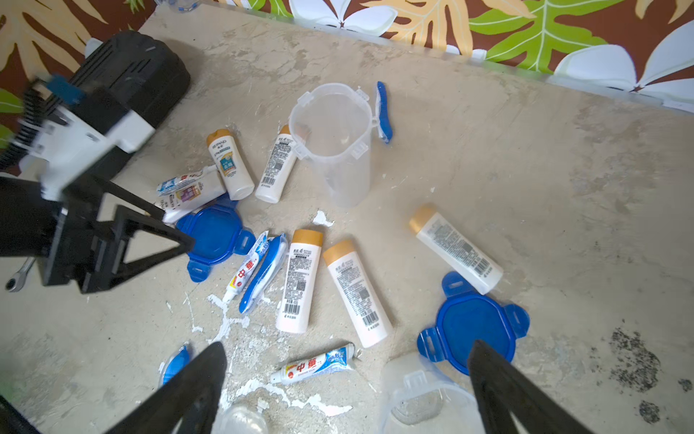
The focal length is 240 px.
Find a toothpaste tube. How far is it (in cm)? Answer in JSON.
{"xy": [333, 360], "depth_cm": 28.5}
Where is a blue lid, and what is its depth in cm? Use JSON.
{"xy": [471, 318], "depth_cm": 28.8}
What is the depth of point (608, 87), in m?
0.385
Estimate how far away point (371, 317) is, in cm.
28.4
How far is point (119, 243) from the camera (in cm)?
19.8
